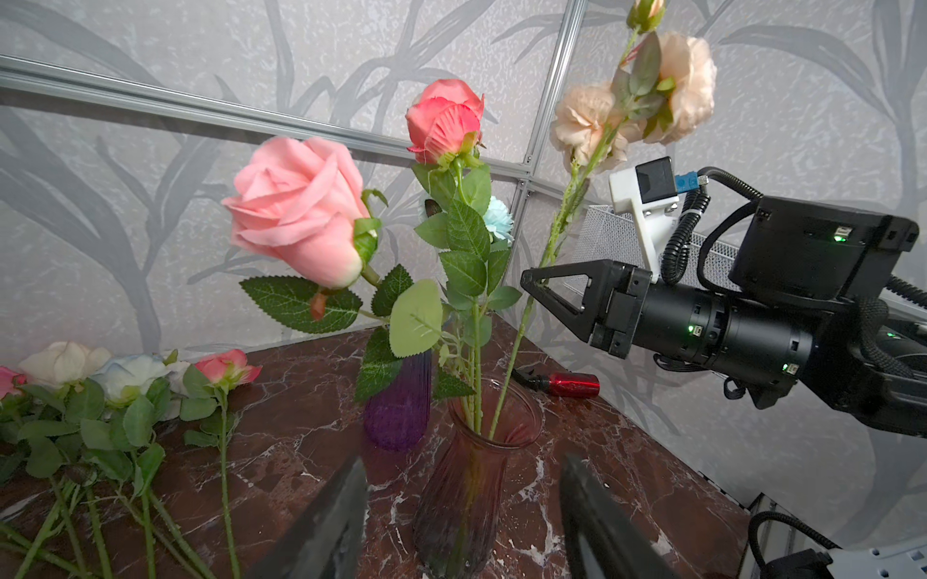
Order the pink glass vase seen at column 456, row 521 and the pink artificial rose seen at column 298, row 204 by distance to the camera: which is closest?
pink artificial rose
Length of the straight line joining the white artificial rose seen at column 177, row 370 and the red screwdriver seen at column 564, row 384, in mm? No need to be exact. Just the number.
685
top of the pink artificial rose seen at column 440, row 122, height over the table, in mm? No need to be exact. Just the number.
467
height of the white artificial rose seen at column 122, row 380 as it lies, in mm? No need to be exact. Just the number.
105
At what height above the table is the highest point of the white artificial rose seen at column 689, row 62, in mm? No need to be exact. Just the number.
510
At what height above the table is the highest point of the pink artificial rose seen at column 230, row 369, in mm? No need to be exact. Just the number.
50
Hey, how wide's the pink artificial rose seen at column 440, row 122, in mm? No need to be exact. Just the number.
63
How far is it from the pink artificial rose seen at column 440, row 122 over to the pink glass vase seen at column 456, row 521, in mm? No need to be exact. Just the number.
372
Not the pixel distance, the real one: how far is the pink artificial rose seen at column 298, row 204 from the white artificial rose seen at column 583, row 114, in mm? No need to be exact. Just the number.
210
